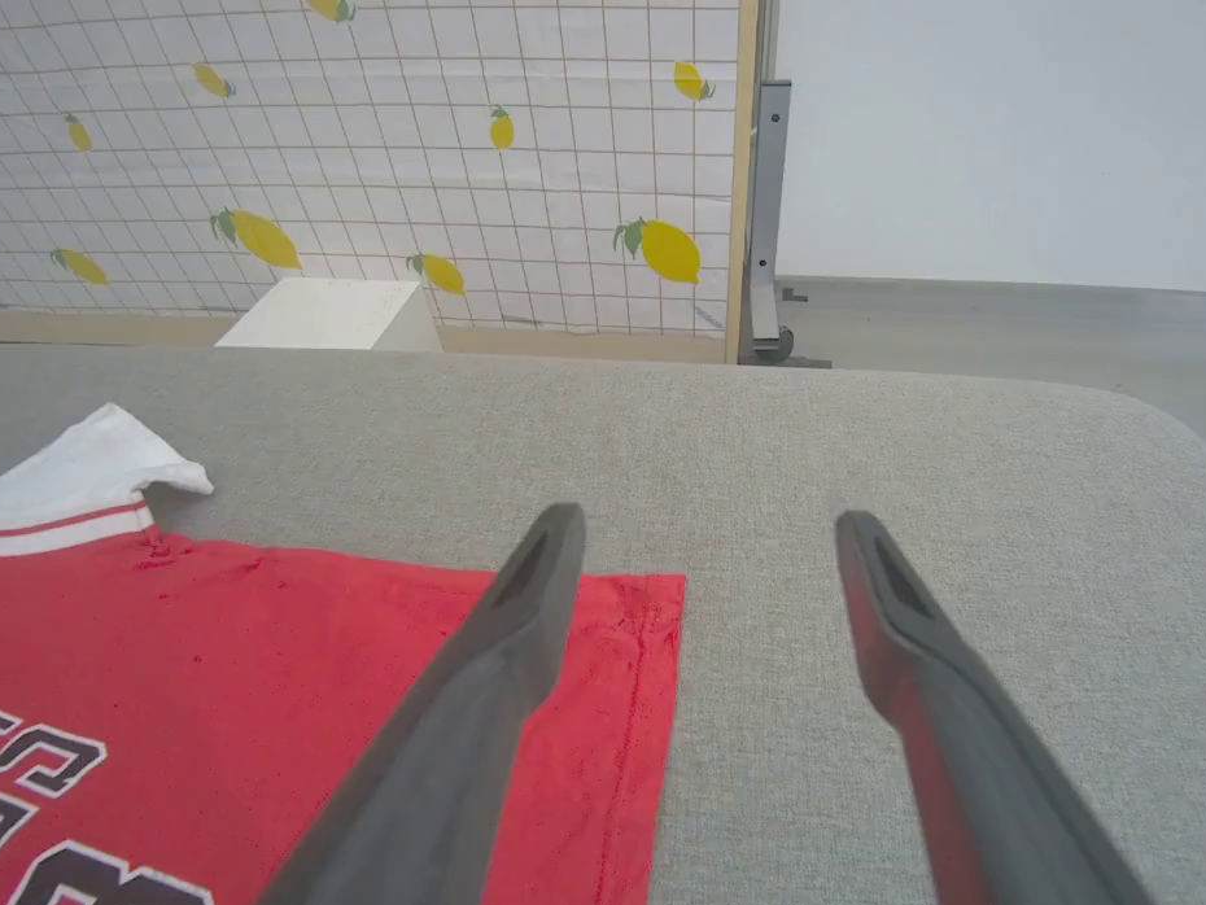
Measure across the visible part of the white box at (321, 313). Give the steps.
True size ≈ 25.3 cm
Opposite edges: (247, 311), (430, 316)
Size in the image = sqrt((430 - 247)^2 + (316 - 311)^2) = 183 px
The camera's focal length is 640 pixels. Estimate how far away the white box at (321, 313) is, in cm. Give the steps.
Depth = focal length * true size / size in the image = 640 * 25.3 / 183 = 88.5 cm
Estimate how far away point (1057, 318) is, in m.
1.119
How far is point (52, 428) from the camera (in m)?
0.392
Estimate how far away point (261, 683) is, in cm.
26.4
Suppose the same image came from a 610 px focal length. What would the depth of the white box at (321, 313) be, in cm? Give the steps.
Depth = focal length * true size / size in the image = 610 * 25.3 / 183 = 84.3 cm
